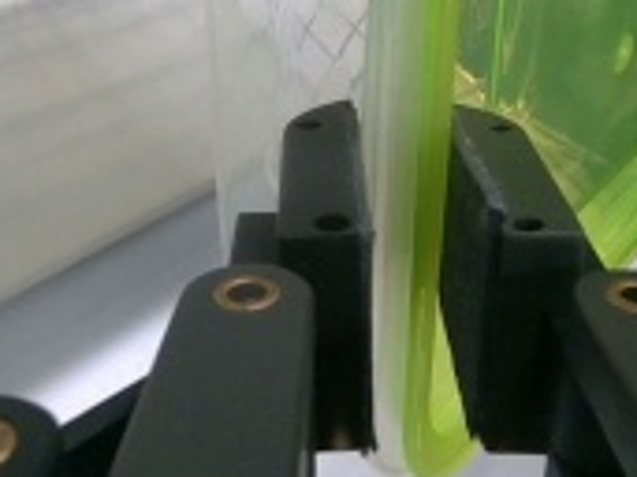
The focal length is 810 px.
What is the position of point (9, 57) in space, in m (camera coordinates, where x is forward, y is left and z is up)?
(0.397, 0.151, 0.089)

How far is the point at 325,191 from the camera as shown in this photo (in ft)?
0.30

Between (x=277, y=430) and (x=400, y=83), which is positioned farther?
(x=400, y=83)

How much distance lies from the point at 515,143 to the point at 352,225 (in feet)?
0.10

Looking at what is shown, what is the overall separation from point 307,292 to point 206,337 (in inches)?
0.42

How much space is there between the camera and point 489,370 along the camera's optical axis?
0.09 m

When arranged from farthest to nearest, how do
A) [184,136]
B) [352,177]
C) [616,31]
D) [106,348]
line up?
[184,136] > [106,348] > [616,31] > [352,177]

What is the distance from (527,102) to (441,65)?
98 millimetres

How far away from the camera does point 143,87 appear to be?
0.43 meters

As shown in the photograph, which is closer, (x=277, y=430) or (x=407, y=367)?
(x=277, y=430)

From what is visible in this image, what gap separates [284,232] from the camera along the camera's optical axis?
3.24 inches

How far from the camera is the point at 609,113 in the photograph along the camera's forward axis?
0.20 metres

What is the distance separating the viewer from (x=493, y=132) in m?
0.10

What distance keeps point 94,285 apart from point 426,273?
280mm

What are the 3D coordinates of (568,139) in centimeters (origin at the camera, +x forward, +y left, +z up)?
(20.0, -6.3, 2.5)

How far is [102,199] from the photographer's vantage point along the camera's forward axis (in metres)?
0.37

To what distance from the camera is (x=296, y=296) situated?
74 mm

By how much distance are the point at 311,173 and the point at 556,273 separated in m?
0.03

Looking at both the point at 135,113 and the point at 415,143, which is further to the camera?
the point at 135,113

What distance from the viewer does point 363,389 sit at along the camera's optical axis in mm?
87

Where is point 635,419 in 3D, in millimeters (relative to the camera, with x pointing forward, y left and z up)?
(62, -24, -14)

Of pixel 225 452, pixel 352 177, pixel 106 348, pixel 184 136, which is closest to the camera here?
pixel 225 452

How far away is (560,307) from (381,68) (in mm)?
36
